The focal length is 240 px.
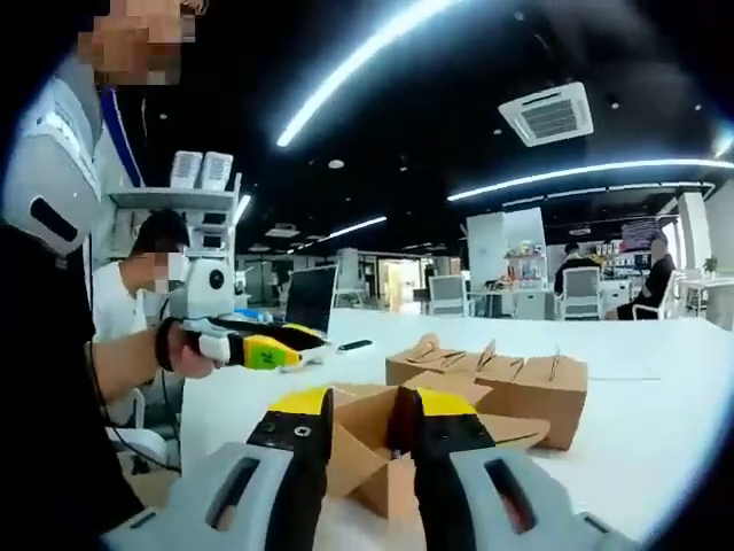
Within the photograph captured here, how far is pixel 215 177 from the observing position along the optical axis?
1.841 meters

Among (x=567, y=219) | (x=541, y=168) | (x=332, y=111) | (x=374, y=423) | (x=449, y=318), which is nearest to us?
(x=374, y=423)

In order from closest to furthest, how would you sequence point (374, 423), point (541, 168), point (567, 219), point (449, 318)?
point (374, 423) → point (449, 318) → point (541, 168) → point (567, 219)

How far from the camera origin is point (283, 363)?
0.600ft

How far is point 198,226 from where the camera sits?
8.906 ft

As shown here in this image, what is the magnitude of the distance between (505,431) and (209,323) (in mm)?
281

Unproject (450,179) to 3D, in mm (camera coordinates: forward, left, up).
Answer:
(3487, -1249, 1539)

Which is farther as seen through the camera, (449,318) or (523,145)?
(523,145)

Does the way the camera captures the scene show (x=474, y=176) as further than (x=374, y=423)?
Yes

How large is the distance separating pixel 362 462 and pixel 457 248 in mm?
5499

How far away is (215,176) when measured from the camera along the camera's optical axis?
1837 mm

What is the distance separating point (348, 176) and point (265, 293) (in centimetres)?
342.2

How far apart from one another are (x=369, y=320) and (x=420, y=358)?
881 mm

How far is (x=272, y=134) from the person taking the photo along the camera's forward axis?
7.532ft

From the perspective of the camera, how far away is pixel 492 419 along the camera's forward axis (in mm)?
147

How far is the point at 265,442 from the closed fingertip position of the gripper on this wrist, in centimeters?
8.5

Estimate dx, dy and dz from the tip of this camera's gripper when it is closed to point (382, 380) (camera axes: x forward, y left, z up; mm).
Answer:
(332, -11, -155)

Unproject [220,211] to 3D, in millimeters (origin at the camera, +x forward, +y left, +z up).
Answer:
(2178, 1620, 698)

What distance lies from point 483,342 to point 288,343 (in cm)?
62.3

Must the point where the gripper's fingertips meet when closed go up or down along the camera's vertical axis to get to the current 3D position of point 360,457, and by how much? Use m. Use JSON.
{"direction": "down", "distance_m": 0.070}

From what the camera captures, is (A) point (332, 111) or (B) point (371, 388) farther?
(A) point (332, 111)

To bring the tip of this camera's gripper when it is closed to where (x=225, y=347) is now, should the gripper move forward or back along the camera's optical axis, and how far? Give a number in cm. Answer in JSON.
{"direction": "forward", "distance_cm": 5.1}

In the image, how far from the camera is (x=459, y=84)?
152.7 cm

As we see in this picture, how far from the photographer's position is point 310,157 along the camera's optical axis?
2.953 metres

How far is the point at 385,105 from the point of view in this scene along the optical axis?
1.948 m

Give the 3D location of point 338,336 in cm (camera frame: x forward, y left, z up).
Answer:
(86.4, 11.9, -22.1)

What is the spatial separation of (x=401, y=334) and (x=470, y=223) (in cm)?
471.1
